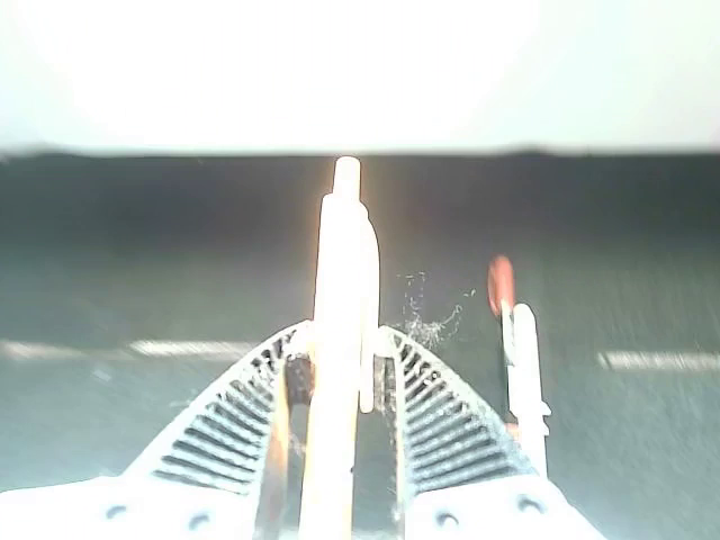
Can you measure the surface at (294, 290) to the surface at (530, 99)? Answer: 221 mm
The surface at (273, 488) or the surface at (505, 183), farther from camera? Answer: The surface at (505, 183)
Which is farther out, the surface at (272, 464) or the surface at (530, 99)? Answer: The surface at (530, 99)
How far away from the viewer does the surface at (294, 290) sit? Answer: 365 mm
